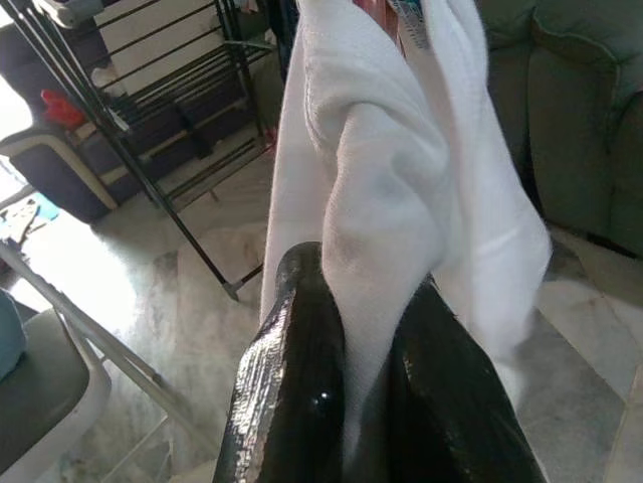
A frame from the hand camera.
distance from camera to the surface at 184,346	44.3 inches
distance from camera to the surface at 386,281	2.4 inches
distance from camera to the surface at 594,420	28.5 inches
